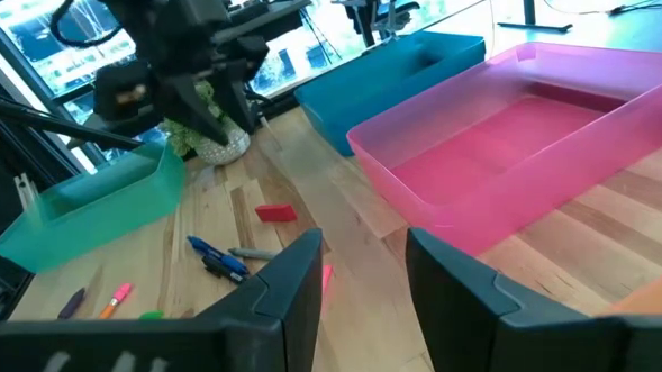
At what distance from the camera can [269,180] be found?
1.687 ft

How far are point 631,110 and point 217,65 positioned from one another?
1.160 feet

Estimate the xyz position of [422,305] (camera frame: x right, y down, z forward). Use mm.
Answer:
(23, 30, 92)

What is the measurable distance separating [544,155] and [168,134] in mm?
551

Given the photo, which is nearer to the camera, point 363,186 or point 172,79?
point 172,79

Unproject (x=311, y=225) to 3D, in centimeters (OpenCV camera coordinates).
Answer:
(-2.0, 4.2, 39.7)

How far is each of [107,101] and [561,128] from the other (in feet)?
1.487

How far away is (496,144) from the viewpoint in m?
0.399

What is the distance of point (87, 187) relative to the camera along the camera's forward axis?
2.185 ft

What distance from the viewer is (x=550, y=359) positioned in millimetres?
47

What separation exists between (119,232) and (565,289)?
0.558 m

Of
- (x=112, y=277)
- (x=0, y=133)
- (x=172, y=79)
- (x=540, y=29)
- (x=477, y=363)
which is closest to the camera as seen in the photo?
(x=477, y=363)

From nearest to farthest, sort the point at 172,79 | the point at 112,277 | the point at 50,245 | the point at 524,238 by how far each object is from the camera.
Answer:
1. the point at 524,238
2. the point at 172,79
3. the point at 112,277
4. the point at 50,245

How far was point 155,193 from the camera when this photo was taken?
53.0 cm

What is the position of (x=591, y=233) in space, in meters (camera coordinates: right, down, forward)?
(0.195, 0.035, 0.269)

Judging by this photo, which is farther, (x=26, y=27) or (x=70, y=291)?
(x=26, y=27)

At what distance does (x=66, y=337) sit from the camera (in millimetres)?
35

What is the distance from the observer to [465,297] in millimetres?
69

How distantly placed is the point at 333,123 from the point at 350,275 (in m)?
0.218

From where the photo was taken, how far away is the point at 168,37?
1.030 ft

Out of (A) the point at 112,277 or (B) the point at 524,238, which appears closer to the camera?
(B) the point at 524,238

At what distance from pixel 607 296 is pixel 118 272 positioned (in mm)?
499

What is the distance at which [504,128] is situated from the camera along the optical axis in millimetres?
417
